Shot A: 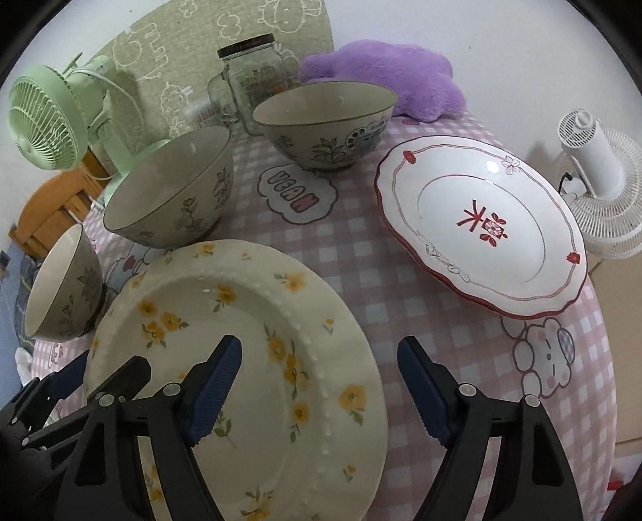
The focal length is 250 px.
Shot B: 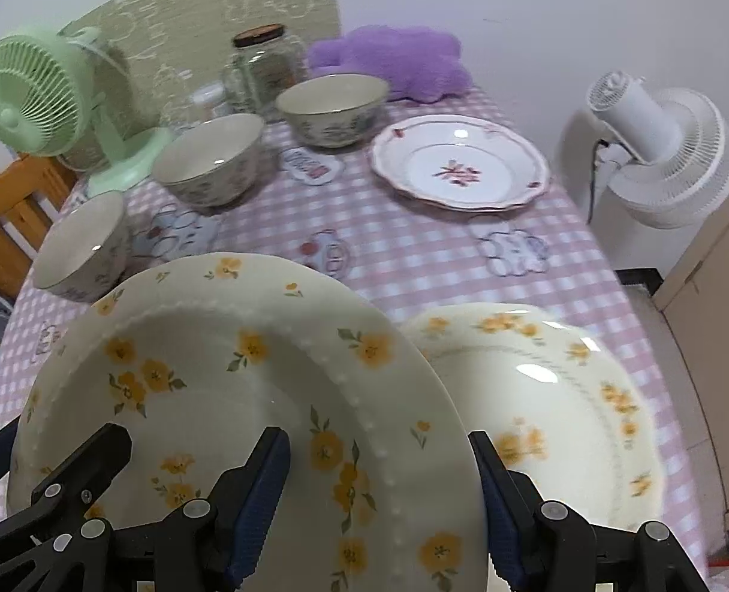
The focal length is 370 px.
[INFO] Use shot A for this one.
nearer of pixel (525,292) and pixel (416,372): pixel (416,372)
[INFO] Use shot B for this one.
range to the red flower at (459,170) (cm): 35.9
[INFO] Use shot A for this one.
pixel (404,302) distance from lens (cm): 14.2
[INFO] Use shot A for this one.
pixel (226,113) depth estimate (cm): 26.5
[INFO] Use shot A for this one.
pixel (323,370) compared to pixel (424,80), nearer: pixel (323,370)
